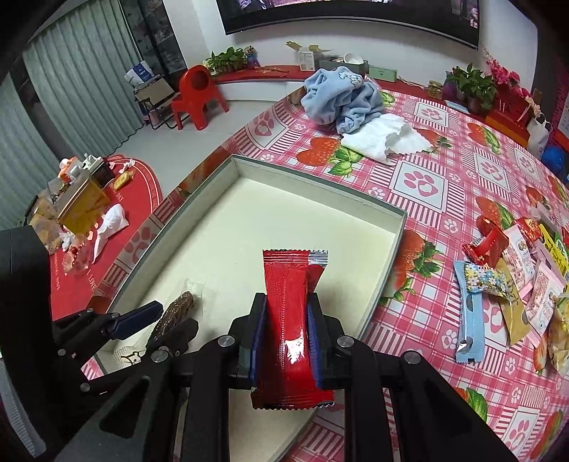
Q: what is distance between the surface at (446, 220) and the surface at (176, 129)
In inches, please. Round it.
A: approx 88 inches
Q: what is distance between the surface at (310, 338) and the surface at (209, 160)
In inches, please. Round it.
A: approx 10 inches
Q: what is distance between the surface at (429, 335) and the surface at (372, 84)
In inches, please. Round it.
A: approx 14 inches
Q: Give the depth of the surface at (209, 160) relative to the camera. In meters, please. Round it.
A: It's 0.25 meters away.
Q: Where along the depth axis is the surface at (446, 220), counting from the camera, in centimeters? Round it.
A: Roughly 20 centimeters from the viewpoint.
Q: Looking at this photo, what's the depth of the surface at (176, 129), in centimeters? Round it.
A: Looks like 171 centimeters.
